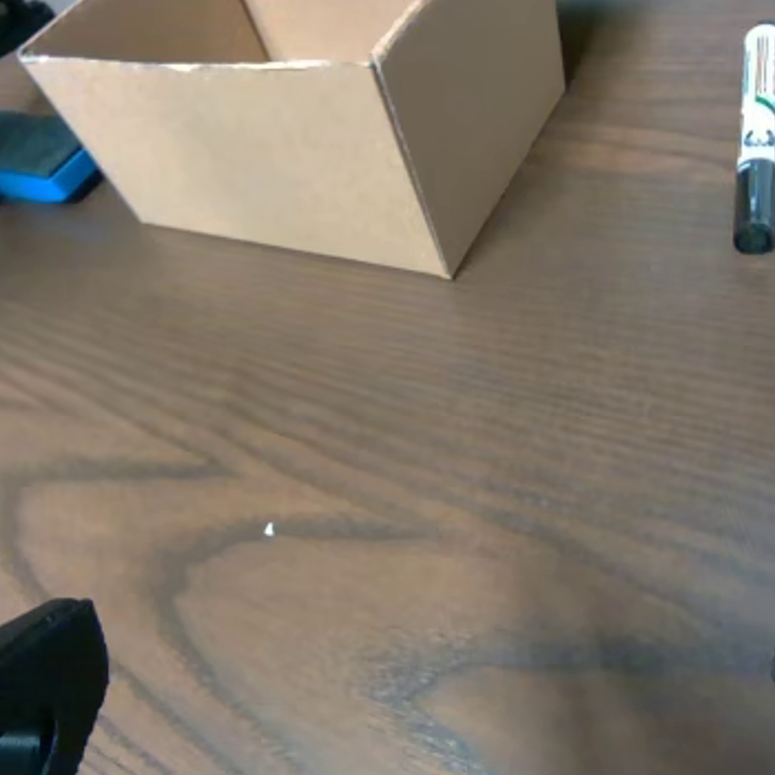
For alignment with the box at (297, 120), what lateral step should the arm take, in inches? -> Left 1.9 in.
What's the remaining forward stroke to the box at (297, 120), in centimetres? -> Approximately 19.2 cm.
